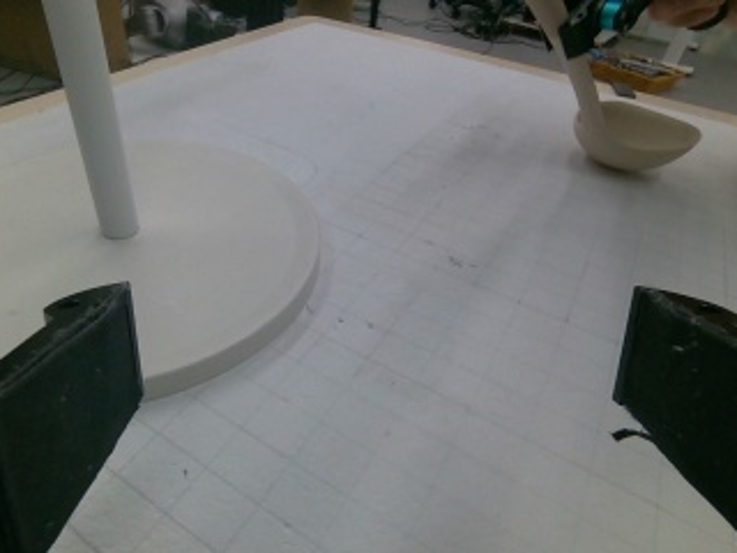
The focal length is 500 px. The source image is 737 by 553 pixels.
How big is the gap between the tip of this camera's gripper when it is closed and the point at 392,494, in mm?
95

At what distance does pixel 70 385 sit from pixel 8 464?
0.015 metres

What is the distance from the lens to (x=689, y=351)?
0.262 ft

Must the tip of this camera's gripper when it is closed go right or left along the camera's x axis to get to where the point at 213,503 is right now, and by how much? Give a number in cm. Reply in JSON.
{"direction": "left", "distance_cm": 5.3}

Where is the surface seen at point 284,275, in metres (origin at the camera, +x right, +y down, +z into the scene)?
(-0.042, -0.001, 0.248)

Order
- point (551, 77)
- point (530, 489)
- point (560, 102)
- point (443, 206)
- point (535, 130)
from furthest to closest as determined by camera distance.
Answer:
point (551, 77)
point (560, 102)
point (535, 130)
point (443, 206)
point (530, 489)

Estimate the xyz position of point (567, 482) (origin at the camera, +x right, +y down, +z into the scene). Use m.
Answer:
(0.074, 0.077, 0.192)

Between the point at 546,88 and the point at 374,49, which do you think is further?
the point at 374,49

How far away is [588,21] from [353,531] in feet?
1.048

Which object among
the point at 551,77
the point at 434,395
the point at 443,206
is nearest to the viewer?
the point at 434,395

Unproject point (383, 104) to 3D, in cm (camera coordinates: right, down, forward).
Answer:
(1.4, -16.7, 48.9)

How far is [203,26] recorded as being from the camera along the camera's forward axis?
7.349 feet

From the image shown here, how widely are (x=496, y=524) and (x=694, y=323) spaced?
124 mm

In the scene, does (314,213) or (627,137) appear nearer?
(314,213)

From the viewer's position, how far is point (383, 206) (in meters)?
0.337

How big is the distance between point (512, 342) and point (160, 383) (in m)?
0.162

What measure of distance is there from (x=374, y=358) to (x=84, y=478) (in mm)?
162

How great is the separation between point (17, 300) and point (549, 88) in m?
0.574

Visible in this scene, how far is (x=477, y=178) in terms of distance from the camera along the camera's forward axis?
38.6 centimetres

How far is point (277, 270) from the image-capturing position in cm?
25.0

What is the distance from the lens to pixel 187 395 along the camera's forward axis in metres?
0.197

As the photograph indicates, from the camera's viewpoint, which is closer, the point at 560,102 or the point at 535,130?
the point at 535,130

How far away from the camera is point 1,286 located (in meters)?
0.215

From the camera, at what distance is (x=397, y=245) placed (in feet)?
0.988

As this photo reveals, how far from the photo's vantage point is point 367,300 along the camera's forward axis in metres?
0.258

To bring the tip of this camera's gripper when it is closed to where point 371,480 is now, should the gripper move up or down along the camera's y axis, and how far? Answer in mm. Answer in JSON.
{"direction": "down", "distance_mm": 66}

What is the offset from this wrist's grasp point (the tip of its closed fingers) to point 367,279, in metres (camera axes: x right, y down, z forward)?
(-0.001, -0.006, 0.158)
